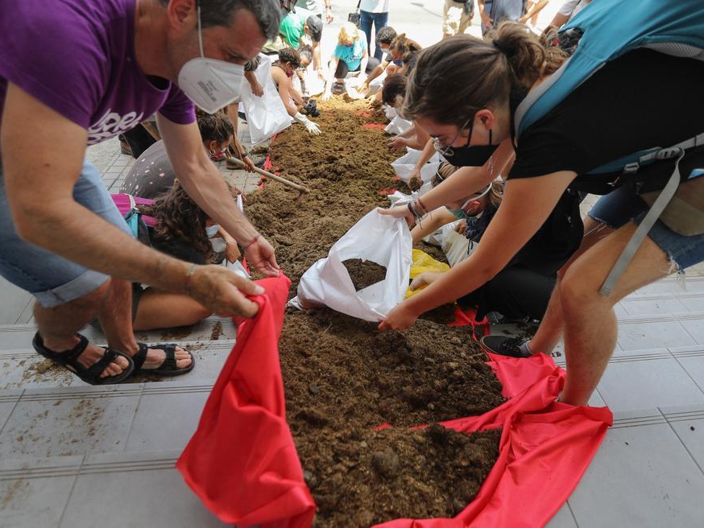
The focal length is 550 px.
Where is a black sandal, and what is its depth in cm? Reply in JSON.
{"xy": [78, 367], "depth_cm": 142.2}
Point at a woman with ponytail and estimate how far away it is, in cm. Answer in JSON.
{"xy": [569, 157], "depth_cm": 102.7}
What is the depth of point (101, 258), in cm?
90.3
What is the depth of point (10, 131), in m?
0.810
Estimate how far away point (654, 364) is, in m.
1.607
